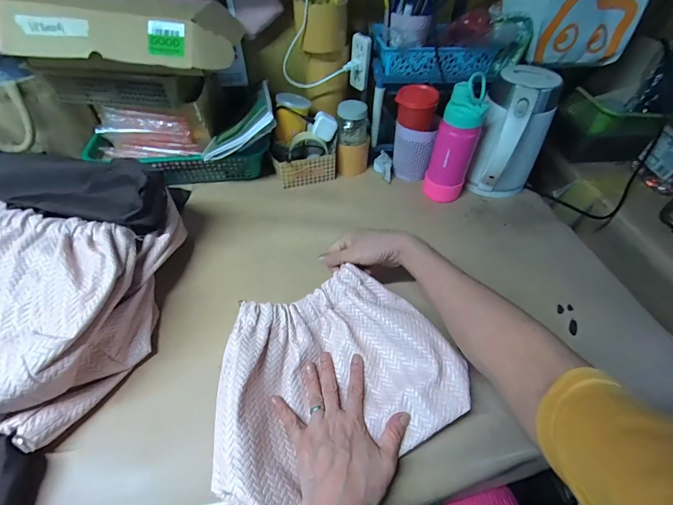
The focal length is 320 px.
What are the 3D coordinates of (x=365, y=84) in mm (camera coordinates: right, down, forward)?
(61, -357, 685)

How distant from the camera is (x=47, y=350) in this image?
32.3cm

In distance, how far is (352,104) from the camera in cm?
65.1

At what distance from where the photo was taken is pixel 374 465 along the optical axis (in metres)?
0.318

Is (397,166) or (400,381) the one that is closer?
(400,381)

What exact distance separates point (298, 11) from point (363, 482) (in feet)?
2.423

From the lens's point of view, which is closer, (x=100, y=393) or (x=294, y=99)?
(x=100, y=393)

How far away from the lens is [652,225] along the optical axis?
67.4 cm

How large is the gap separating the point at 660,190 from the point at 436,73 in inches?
22.63

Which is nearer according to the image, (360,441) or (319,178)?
(360,441)

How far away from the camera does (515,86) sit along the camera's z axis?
1.832 ft

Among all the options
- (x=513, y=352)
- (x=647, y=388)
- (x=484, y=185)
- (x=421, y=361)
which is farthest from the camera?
(x=484, y=185)

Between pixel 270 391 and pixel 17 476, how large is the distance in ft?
0.831

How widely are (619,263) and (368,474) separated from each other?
76.8 centimetres

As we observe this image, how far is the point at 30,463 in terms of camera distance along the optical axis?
335 mm

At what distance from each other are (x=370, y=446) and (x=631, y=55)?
99.5cm

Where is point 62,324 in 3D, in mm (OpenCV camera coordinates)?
(-332, 87, 389)

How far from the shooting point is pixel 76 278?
1.319 ft

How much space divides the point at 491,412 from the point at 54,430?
496 millimetres

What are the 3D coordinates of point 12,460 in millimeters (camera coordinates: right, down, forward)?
(-324, 207, 321)

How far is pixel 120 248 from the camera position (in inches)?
16.73

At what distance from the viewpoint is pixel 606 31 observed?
2.046ft

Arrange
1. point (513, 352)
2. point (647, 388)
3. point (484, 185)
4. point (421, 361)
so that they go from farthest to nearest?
point (484, 185)
point (647, 388)
point (421, 361)
point (513, 352)
